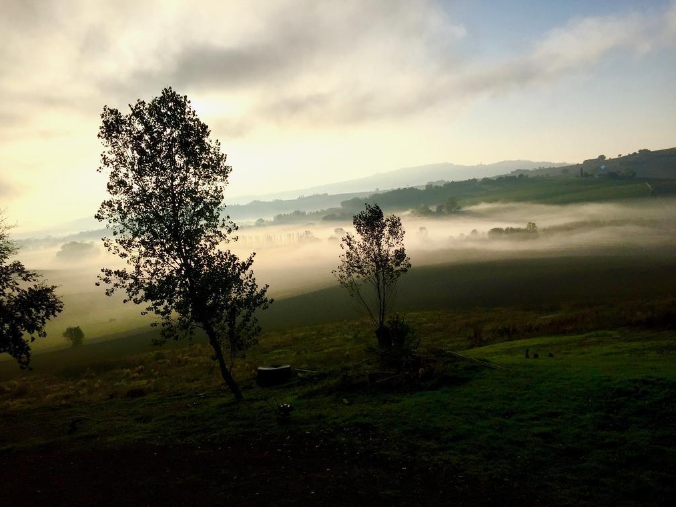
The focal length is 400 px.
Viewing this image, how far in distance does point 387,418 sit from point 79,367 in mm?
74321

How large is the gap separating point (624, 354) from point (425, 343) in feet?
85.1

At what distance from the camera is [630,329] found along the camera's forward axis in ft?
128

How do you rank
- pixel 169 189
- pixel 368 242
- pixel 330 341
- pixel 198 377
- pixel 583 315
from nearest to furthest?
pixel 169 189, pixel 368 242, pixel 198 377, pixel 583 315, pixel 330 341

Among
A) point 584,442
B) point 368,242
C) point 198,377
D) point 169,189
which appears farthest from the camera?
point 198,377

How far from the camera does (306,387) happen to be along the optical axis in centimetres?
2989

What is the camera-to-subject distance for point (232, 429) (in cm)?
2202

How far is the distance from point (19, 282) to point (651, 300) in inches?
3574

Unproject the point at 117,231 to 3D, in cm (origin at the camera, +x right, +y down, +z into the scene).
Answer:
(-1370, -134, 2506)

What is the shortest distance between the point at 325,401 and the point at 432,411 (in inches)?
296

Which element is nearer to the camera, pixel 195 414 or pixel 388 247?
pixel 195 414

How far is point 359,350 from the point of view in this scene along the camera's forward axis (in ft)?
168

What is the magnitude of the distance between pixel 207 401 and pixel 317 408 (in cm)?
1047

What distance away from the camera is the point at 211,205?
88.7ft

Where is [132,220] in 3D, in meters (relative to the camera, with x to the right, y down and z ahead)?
(-13.05, -2.09, 25.57)

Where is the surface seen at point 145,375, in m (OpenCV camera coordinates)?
(-27.03, 17.22, 56.61)

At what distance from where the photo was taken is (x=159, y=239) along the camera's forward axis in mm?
25775

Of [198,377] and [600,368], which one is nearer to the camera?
[600,368]

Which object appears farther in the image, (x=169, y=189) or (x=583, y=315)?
(x=583, y=315)

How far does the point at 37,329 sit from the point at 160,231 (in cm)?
1170

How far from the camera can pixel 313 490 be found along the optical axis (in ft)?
46.7

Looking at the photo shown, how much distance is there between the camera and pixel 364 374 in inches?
1097

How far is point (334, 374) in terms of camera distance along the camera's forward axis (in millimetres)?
31967
